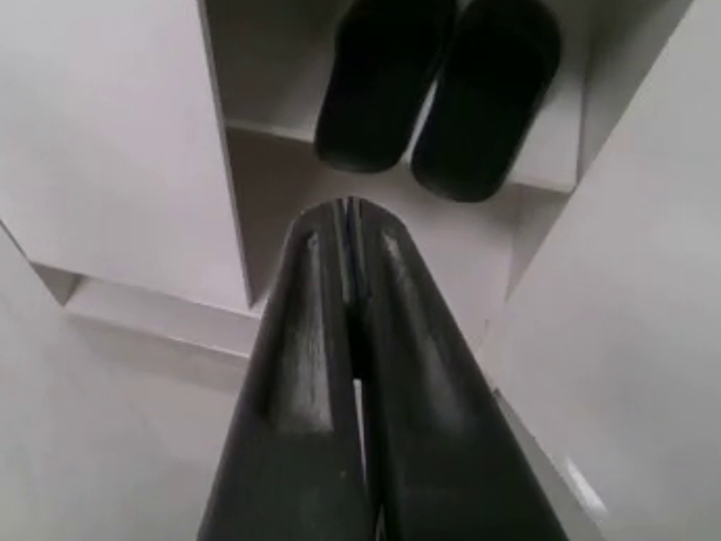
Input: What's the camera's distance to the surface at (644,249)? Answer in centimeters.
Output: 47.6
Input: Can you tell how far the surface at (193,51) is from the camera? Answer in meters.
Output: 0.441
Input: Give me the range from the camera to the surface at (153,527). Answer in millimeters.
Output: 848
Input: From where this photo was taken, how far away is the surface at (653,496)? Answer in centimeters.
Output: 59.9
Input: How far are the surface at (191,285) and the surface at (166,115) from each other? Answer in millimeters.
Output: 294
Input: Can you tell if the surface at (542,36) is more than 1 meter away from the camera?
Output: no
